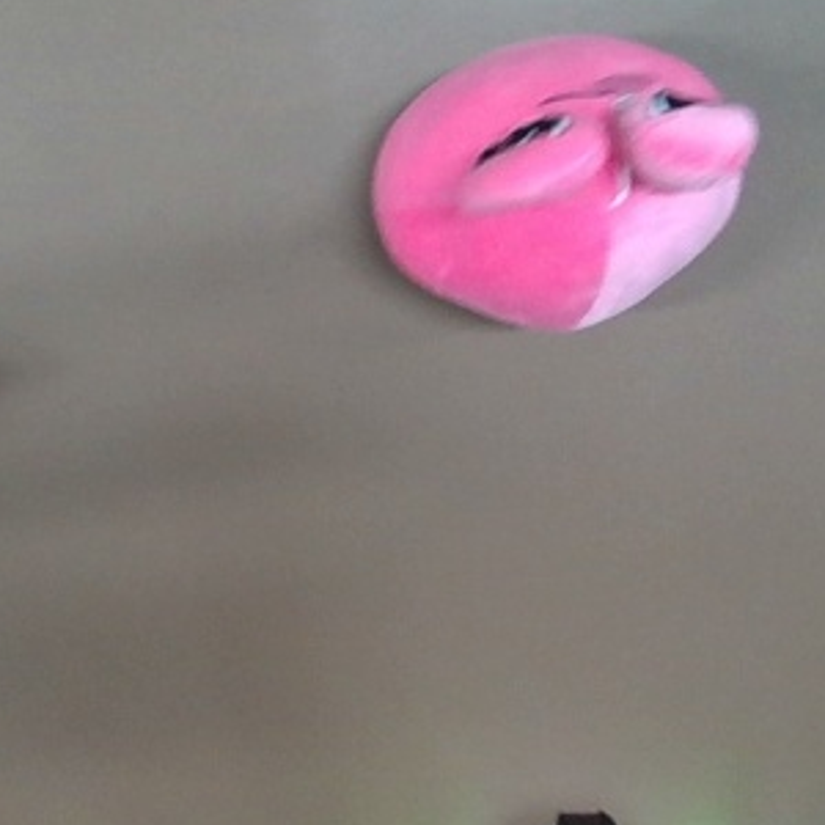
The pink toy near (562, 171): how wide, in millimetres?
179 mm
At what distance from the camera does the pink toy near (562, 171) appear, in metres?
0.466 m
